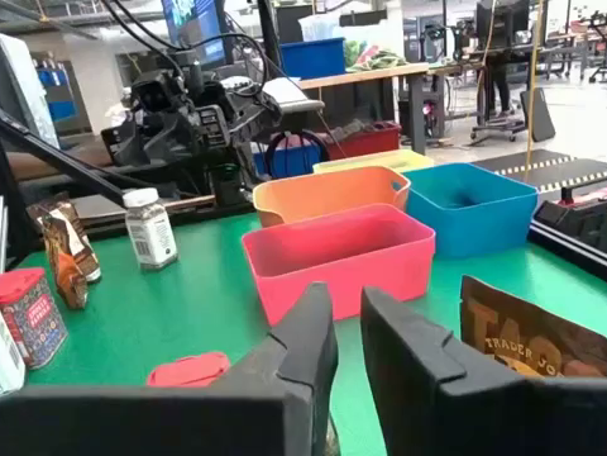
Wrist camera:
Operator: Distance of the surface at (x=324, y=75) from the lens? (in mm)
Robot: 2456 mm.
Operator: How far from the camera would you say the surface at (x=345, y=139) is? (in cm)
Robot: Its depth is about 279.6 cm.
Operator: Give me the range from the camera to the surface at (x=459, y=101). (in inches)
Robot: About 205.5 in from the camera.
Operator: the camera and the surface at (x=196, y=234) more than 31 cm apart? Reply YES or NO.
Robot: YES
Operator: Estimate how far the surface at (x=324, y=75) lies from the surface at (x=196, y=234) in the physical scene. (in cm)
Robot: Straight line: 202.0 cm.
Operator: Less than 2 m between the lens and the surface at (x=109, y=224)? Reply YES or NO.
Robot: YES
